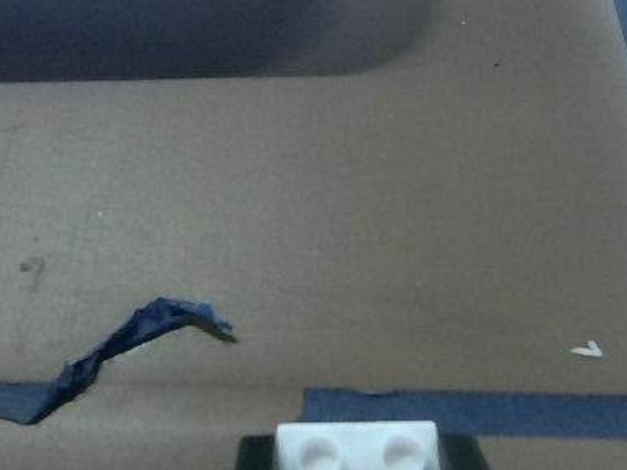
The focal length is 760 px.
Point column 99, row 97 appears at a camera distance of 21.7 centimetres.
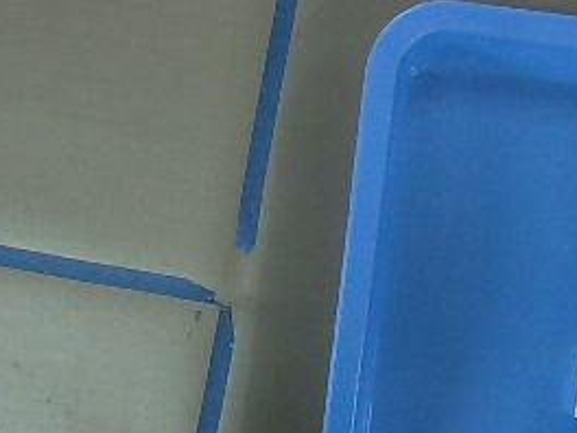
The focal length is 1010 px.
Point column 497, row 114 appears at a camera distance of 49.8 centimetres.
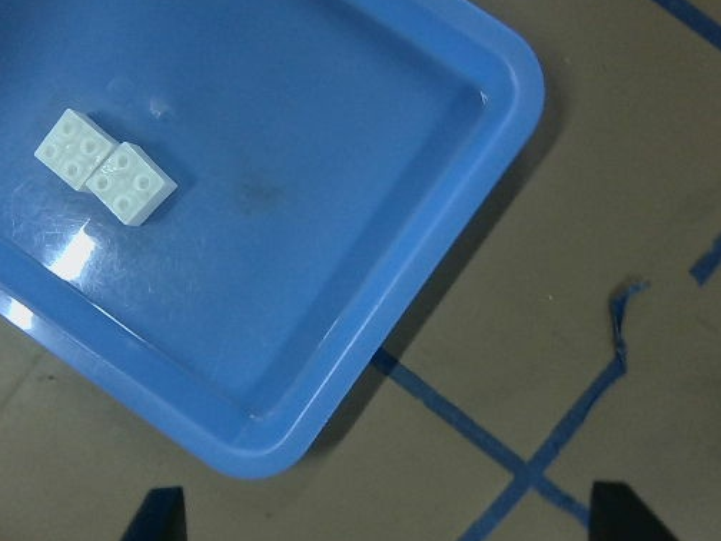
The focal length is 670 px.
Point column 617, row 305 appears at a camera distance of 35.1 centimetres.
